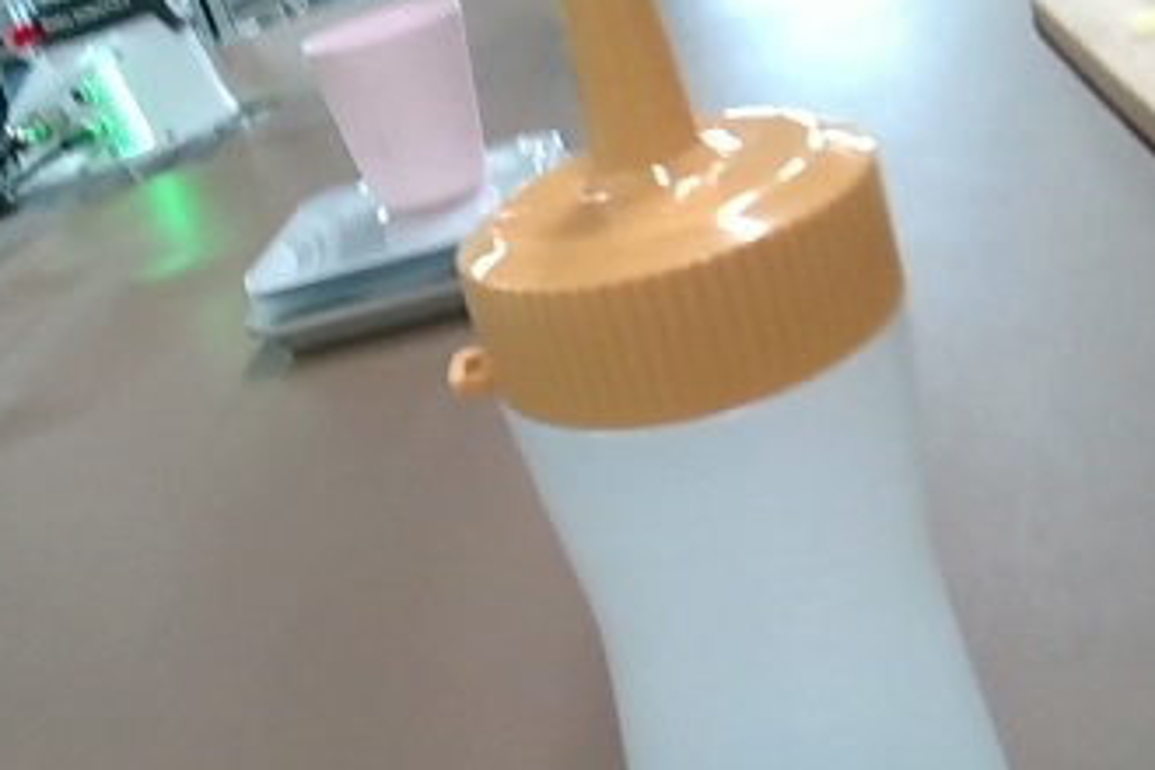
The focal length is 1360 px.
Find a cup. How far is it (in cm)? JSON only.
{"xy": [393, 64], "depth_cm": 59.6}
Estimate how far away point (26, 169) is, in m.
1.189
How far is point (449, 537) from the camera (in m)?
0.436
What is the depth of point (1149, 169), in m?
0.527
